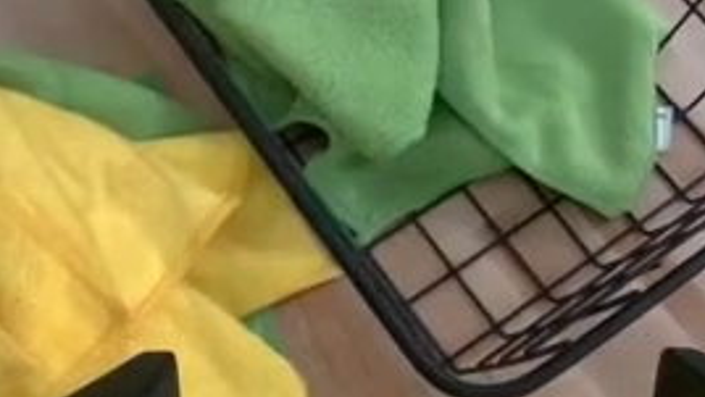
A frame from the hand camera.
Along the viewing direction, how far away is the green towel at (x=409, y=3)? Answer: ~33.9 centimetres
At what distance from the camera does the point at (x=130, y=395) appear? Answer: ~9.0 centimetres
